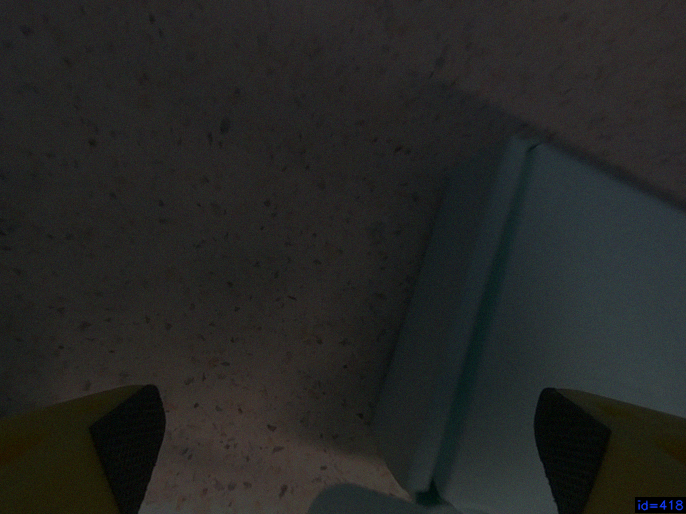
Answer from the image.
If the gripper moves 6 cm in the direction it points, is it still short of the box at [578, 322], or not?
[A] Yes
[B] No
[B] No
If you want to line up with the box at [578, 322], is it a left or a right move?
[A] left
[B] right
[B] right
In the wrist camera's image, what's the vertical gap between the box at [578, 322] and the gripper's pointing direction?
0.2 cm up.
